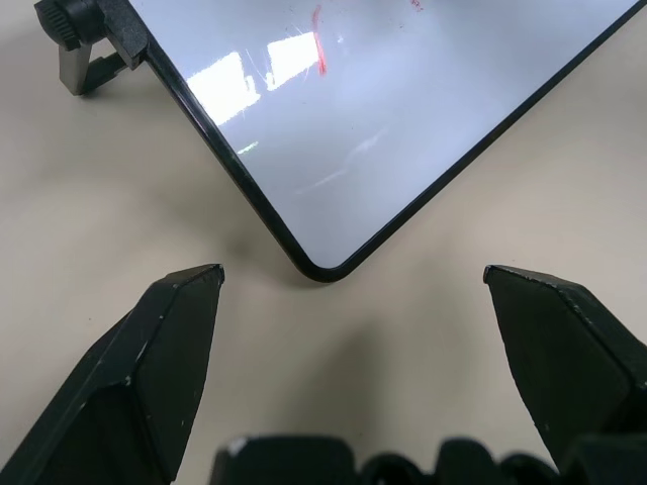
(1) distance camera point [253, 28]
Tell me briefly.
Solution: Point [253, 28] sits about 117 mm away.
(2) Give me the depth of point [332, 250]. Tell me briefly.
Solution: Close to 119 mm.
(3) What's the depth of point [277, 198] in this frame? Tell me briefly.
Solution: Estimated at 116 mm.
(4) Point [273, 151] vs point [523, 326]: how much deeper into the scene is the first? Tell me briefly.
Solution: I'd say 31 mm.
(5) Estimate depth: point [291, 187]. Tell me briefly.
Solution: About 118 mm.
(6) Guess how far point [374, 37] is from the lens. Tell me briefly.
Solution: Looks like 134 mm.
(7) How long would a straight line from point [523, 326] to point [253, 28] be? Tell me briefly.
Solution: About 109 mm apart.
